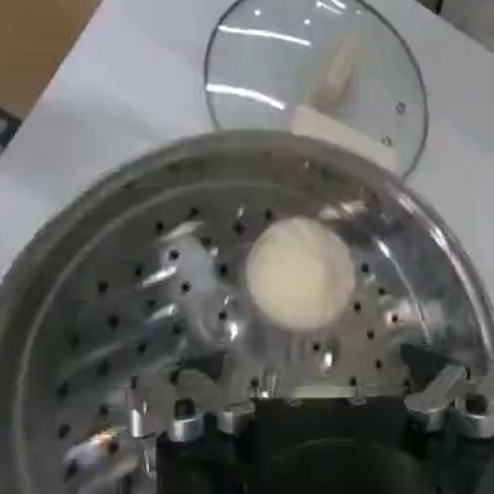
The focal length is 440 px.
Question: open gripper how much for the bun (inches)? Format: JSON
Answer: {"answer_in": 2.8}

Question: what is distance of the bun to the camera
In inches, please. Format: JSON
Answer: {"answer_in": 10.6}

